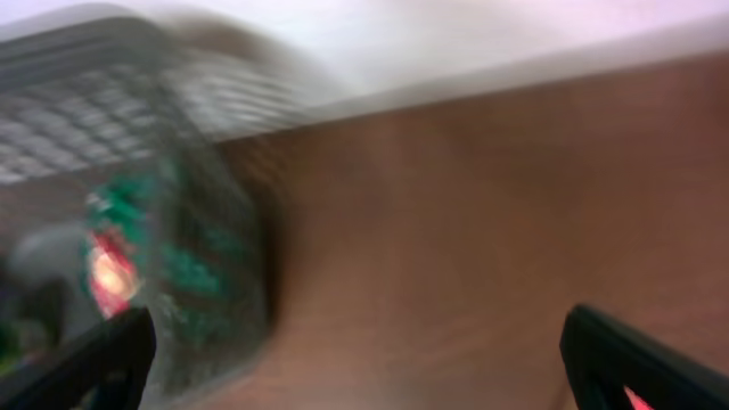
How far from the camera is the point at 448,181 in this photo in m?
0.472

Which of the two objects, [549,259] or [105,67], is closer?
[105,67]

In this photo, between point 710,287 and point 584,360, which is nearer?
point 584,360

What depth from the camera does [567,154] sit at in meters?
0.460

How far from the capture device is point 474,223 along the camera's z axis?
0.449 meters

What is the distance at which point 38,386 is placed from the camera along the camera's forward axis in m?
0.061

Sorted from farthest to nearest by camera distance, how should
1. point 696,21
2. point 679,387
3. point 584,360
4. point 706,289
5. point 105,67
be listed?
point 696,21 > point 706,289 > point 105,67 > point 584,360 > point 679,387

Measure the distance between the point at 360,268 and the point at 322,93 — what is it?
245 millimetres

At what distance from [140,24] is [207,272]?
193mm

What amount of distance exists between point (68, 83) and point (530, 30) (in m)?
0.491

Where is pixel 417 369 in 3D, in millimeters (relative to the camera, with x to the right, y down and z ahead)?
(62, 183, 405)

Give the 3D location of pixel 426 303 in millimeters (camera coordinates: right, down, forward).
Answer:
(75, 116, 427)

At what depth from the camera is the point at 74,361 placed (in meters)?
0.069

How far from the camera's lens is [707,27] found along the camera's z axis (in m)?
0.484

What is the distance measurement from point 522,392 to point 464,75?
15.77 inches

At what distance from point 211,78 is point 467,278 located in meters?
0.391

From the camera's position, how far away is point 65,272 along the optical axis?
0.471 m

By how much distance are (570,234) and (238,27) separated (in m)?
0.434

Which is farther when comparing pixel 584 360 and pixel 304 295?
pixel 304 295

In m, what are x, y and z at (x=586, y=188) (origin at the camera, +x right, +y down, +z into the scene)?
(0.271, -0.018, 0.442)

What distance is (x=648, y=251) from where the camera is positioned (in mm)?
409

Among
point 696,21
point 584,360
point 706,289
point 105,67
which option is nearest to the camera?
point 584,360

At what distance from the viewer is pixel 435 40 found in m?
0.447
